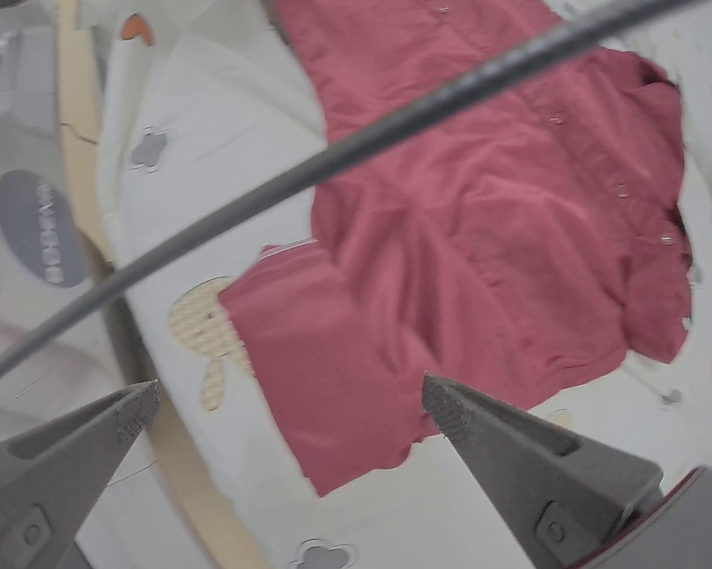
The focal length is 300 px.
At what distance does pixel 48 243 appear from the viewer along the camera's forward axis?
0.110 meters

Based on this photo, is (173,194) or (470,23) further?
(470,23)

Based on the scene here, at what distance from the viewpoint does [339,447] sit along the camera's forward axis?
0.140 meters

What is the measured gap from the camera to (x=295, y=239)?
0.637 feet

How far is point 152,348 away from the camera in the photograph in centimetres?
17.5

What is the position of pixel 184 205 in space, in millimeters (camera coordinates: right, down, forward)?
(-122, -55, 184)

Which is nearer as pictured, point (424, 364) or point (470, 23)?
point (424, 364)

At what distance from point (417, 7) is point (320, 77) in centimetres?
18.1

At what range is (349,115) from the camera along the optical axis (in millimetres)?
203

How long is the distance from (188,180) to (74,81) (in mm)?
207

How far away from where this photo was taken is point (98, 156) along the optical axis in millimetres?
179

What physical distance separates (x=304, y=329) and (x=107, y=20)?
0.418m

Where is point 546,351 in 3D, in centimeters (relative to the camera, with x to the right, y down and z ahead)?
(14.1, 5.1, 20.7)

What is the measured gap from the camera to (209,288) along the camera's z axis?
0.183 meters

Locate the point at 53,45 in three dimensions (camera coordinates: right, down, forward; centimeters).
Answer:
(-31.1, -24.9, 14.3)

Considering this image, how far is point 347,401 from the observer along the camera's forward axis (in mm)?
143

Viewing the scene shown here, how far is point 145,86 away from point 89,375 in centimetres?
25.1

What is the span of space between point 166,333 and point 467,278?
20.5cm

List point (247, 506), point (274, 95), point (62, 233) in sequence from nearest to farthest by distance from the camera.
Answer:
point (62, 233) < point (247, 506) < point (274, 95)

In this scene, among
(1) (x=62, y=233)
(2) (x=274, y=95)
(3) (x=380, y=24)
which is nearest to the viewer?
(1) (x=62, y=233)

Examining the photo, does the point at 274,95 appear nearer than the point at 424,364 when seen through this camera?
No

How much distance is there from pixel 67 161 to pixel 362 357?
0.280 meters

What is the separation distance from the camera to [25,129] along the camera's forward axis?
0.359ft
